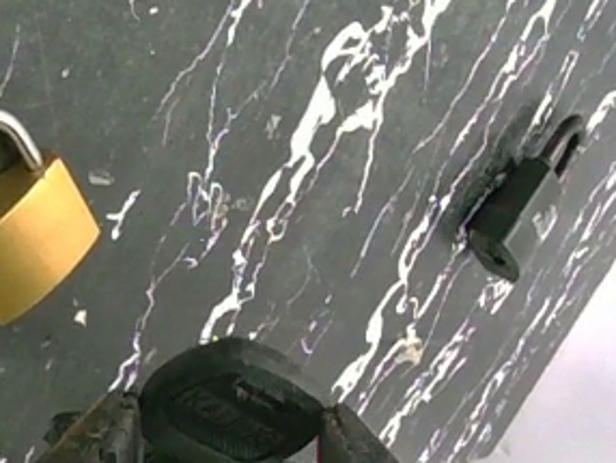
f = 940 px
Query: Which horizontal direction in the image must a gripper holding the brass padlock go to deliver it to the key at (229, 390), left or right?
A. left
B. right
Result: B.
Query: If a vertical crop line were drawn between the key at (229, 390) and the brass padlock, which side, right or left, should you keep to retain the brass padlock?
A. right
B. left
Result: B.
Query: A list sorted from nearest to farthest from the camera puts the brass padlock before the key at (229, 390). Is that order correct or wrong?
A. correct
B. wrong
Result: B.
